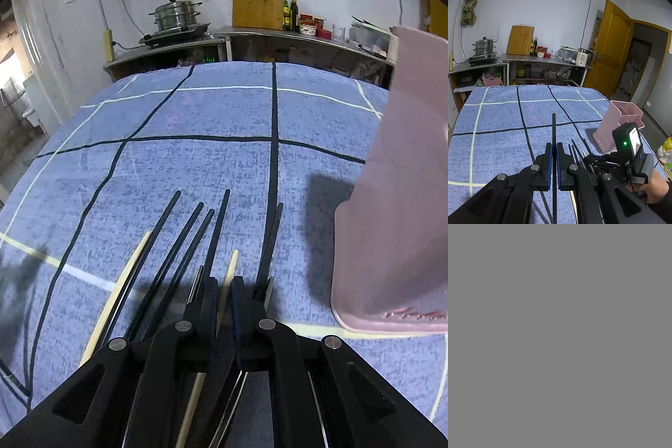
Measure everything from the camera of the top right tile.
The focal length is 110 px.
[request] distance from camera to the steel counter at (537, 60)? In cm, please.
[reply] 111.6
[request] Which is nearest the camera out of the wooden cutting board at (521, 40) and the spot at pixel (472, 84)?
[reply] spot at pixel (472, 84)
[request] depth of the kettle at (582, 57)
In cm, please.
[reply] 125.7
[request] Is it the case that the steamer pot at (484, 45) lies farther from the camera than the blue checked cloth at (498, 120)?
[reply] yes
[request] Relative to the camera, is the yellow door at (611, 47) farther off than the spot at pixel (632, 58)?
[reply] no
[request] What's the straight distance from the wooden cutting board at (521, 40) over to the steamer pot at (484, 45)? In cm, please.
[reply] 51.5
